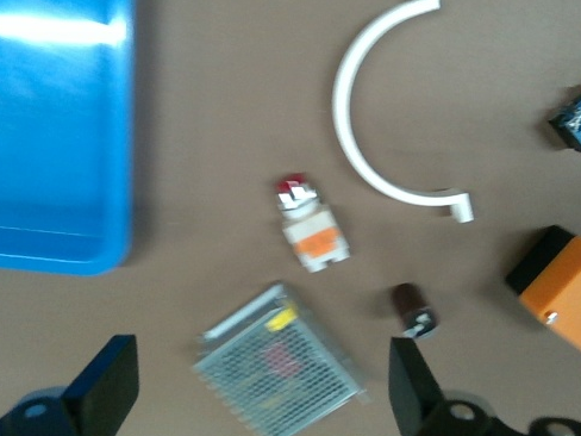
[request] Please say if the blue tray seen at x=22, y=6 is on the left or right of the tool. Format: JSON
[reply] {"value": "left"}
